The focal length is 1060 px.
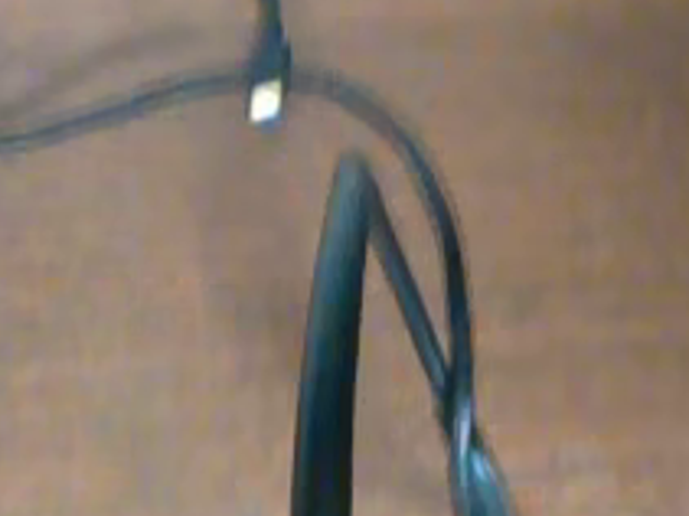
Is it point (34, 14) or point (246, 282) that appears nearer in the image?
point (246, 282)

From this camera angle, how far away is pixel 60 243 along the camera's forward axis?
37.0 cm

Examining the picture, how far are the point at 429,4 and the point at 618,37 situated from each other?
0.077 meters

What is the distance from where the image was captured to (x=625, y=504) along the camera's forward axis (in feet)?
1.158

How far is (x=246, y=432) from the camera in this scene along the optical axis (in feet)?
1.151

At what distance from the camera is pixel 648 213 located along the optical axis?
0.395m

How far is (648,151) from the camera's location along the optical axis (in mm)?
405

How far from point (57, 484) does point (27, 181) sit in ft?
0.359

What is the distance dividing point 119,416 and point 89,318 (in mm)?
36

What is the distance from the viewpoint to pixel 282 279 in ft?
1.223

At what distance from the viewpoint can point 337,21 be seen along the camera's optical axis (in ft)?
1.363

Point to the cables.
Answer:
[337, 370]

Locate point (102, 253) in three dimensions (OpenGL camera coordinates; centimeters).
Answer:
(-8.4, 0.2, -37.0)

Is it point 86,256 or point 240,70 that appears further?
point 240,70

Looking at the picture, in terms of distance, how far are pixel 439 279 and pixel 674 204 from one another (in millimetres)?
96

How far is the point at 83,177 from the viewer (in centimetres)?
38.0

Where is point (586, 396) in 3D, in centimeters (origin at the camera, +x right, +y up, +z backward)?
(8.3, -4.7, -36.6)
